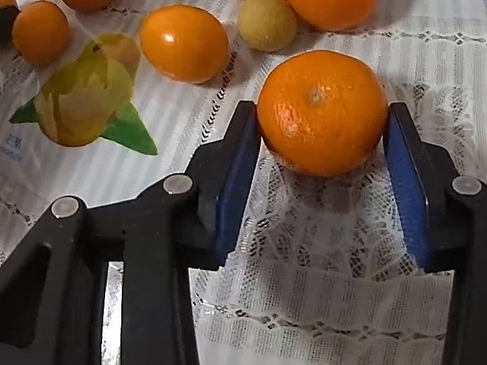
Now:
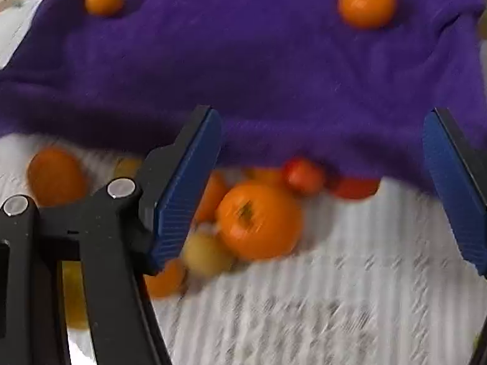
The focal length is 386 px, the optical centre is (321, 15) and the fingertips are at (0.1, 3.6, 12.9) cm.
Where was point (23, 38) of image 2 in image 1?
out of view
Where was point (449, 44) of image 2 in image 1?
out of view
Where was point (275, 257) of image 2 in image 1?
[348, 28]
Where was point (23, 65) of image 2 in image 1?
out of view
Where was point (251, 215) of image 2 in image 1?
out of view
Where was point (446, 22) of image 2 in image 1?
out of view
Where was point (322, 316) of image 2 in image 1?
[407, 101]
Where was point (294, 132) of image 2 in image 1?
out of view
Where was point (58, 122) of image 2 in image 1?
out of view
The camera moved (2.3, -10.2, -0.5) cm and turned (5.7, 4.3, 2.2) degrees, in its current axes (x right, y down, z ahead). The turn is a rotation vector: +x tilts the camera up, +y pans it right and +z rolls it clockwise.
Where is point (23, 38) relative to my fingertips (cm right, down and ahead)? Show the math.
In image 1: out of view, so can't triangulate
Depth ~ 23.8 cm
Right of the camera ~ -23.6 cm
Down from the camera ~ 1.8 cm
From the fingertips = (right, down, depth) - fingertips = (-23.6, 1.8, 23.8) - (0.1, 3.6, 12.9) = (-23.7, -1.8, 10.9) cm
Would the fingertips close on that exact spot? no
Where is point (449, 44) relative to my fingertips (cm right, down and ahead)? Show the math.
In image 1: out of view, so can't triangulate
Depth ~ 24.4 cm
Right of the camera ~ 8.5 cm
Down from the camera ~ 1.9 cm
From the fingertips = (right, down, depth) - fingertips = (8.5, 1.9, 24.4) - (0.1, 3.6, 12.9) = (8.4, -1.7, 11.5) cm
Would the fingertips close on that exact spot? no
